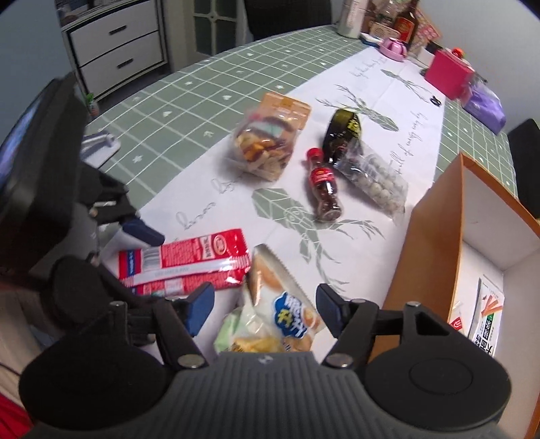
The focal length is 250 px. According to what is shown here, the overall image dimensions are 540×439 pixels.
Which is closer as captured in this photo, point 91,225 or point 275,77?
point 91,225

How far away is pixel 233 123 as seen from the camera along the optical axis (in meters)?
0.35

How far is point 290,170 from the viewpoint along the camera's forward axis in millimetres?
315

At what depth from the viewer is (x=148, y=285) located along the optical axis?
21.8cm

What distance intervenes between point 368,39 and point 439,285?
869mm

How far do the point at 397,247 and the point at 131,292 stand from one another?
27.8 cm

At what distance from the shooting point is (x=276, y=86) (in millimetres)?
418

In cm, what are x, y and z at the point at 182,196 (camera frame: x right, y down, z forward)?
(-9.8, -3.7, 28.3)

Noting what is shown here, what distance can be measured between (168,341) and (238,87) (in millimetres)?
450

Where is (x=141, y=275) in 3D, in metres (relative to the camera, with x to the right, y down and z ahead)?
(-0.122, 0.046, 0.222)

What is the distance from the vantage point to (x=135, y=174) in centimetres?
29.5

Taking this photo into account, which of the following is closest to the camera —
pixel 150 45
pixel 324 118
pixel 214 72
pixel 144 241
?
pixel 144 241

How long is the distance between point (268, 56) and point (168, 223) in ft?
1.54

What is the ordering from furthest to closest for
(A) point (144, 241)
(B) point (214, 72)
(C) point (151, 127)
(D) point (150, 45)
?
1. (D) point (150, 45)
2. (B) point (214, 72)
3. (C) point (151, 127)
4. (A) point (144, 241)

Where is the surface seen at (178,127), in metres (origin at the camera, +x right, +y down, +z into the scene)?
(-0.132, -0.151, 0.344)

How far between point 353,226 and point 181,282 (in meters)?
0.20

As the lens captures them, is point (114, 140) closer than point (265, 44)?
Yes

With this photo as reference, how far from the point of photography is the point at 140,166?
302 millimetres

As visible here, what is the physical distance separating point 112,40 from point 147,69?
17.27 inches

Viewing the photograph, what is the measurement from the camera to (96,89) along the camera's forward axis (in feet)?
4.28

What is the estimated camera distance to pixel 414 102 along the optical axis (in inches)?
18.29

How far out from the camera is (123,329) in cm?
6.5
